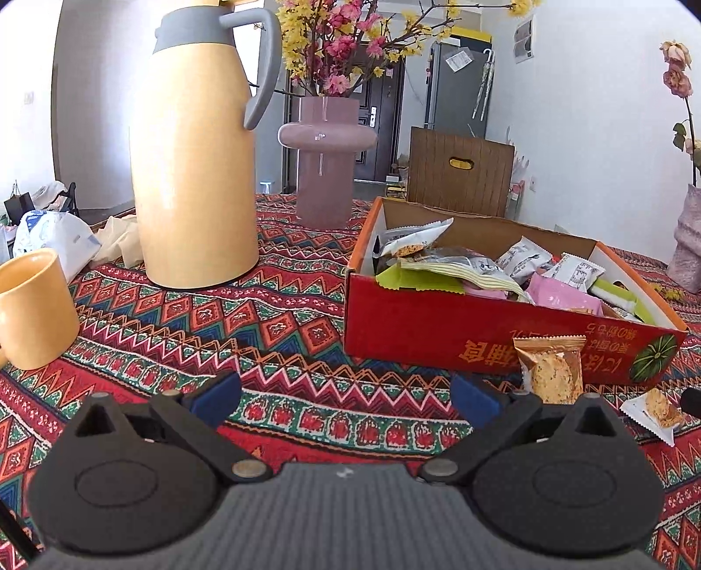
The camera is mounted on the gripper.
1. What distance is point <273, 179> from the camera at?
305.2cm.
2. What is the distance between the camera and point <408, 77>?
377.8cm.
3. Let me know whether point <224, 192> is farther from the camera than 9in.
Yep.
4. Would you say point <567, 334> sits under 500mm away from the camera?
Yep.
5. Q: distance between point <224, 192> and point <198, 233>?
4.7cm.
